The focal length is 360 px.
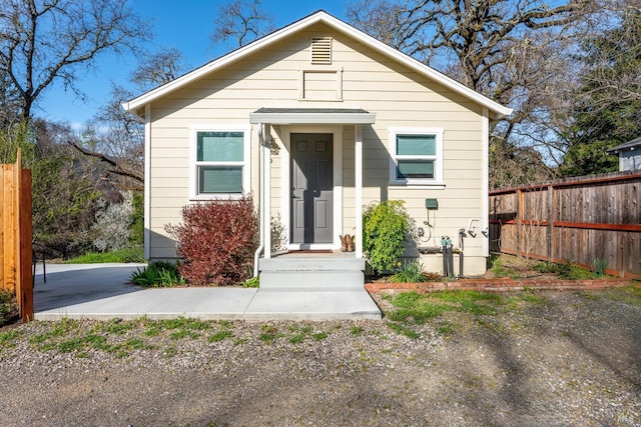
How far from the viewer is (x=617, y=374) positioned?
125 inches

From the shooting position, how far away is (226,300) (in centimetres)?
508

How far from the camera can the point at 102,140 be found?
60.7 feet

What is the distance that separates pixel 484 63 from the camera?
15.5 m

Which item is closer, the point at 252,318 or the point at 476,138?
the point at 252,318

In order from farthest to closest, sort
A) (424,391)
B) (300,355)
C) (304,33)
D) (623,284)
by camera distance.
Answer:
(304,33), (623,284), (300,355), (424,391)

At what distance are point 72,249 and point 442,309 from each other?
12.4 m

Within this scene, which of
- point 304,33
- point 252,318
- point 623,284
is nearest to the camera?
point 252,318

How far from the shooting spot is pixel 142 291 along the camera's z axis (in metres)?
5.75

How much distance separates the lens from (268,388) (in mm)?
2920

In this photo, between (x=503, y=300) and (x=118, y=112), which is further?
(x=118, y=112)

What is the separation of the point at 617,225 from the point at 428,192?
3.24 m

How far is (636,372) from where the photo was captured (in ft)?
10.6

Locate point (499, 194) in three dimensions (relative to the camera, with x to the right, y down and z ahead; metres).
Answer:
(5.05, -0.54, 10.06)

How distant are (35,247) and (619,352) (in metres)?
14.0

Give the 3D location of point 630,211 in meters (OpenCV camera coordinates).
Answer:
(5.29, -0.03, 6.07)

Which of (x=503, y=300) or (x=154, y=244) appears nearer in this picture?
(x=503, y=300)

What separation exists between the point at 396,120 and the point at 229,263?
13.6 ft

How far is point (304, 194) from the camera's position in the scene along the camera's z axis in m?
7.04

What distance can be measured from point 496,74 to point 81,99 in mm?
18668

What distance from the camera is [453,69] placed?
1608 cm

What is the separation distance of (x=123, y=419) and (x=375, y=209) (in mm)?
4902

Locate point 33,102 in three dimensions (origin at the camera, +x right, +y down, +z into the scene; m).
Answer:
(-12.47, -4.83, 15.48)
